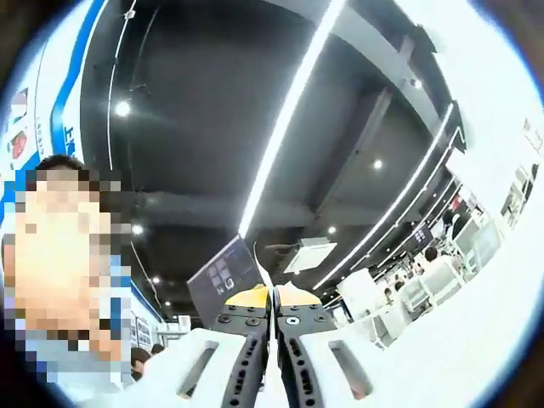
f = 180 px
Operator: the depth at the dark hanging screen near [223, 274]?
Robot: 87.3 cm
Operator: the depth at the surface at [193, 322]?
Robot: 450.7 cm
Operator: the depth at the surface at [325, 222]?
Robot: 340.4 cm
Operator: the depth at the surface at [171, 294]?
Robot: 360.2 cm
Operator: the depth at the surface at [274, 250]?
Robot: 345.3 cm
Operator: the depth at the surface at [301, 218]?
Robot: 317.9 cm
